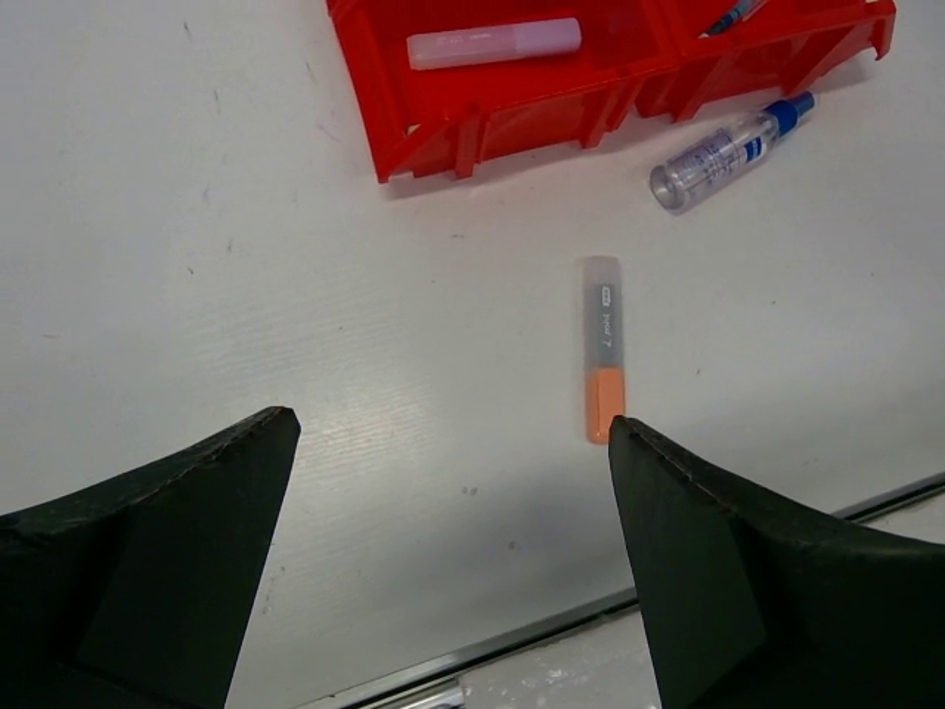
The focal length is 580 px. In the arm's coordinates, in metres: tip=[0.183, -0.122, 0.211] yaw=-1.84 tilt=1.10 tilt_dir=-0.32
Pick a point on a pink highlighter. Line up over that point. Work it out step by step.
Pink highlighter: at (507, 43)
Spot straight below the gripper: (430, 459)
Offset right in the picture ≈ 0.043 m
Offset up in the picture ≈ 0.273 m
Picture right, in the arm's axes = (cos(yaw), sin(yaw)) = (cos(-1.84), sin(-1.84)) = (-0.266, -0.964)
Picture up, in the arm's axes = (-sin(yaw), cos(yaw)) = (0.964, -0.266)
Move = offset right × picture right + offset up × picture up = 0.043 × (-0.266, -0.964) + 0.273 × (0.964, -0.266) = (0.252, -0.114) m
Goal = tip + move = (0.183, -0.122) + (0.252, -0.114) = (0.435, -0.236) m
Distance to move = √(0.252² + (-0.114)²) = 0.277 m
Lined up before the move (within 0.02 m)? 0.277 ≥ 0.02, so no
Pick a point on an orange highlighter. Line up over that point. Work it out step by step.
Orange highlighter: at (606, 387)
Spot straight below the gripper: (430, 459)
Offset right in the picture ≈ 0.103 m
Offset up in the picture ≈ 0.043 m
Picture right, in the arm's axes = (cos(yaw), sin(yaw)) = (cos(-1.84), sin(-1.84)) = (-0.266, -0.964)
Picture up, in the arm's axes = (-sin(yaw), cos(yaw)) = (0.964, -0.266)
Move = offset right × picture right + offset up × picture up = 0.103 × (-0.266, -0.964) + 0.043 × (0.964, -0.266) = (0.014, -0.111) m
Goal = tip + move = (0.183, -0.122) + (0.014, -0.111) = (0.197, -0.233) m
Distance to move = √(0.014² + (-0.111)²) = 0.112 m
Lined up before the move (within 0.02 m)? 0.112 ≥ 0.02, so no
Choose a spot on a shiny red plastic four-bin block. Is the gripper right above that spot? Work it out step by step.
Shiny red plastic four-bin block: at (451, 118)
Spot straight below the gripper: (430, 459)
Offset right in the picture ≈ 0.004 m
Offset up in the picture ≈ 0.176 m
Picture right, in the arm's axes = (cos(yaw), sin(yaw)) = (cos(-1.84), sin(-1.84)) = (-0.266, -0.964)
Picture up, in the arm's axes = (-sin(yaw), cos(yaw)) = (0.964, -0.266)
Move = offset right × picture right + offset up × picture up = 0.004 × (-0.266, -0.964) + 0.176 × (0.964, -0.266) = (0.169, -0.051) m
Goal = tip + move = (0.183, -0.122) + (0.169, -0.051) = (0.352, -0.173) m
Distance to move = √(0.169² + (-0.051)²) = 0.177 m
Lined up (within 0.02 m)? 0.177 ≥ 0.02, so no
